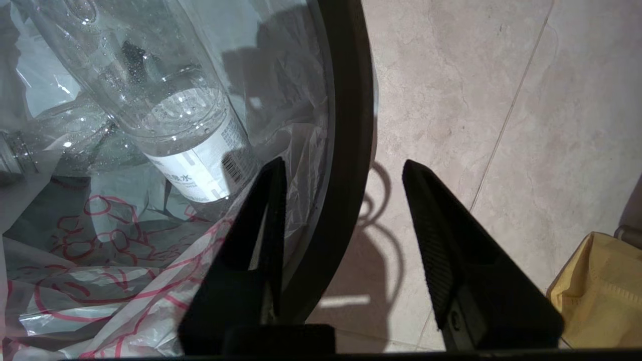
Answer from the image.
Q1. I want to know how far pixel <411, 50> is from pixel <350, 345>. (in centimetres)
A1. 38.8 centimetres.

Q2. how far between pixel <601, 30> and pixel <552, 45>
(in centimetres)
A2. 5.9 centimetres.

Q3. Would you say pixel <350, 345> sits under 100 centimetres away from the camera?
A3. Yes.

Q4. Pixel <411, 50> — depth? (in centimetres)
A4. 36.6 centimetres.

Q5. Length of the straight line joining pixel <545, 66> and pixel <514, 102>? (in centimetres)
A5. 5.4 centimetres.

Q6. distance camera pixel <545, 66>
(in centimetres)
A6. 38.3 centimetres.

